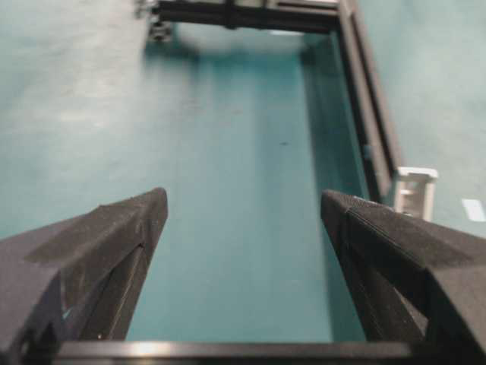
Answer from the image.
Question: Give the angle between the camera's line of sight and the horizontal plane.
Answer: 49 degrees

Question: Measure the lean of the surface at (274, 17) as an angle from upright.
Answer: 1 degree

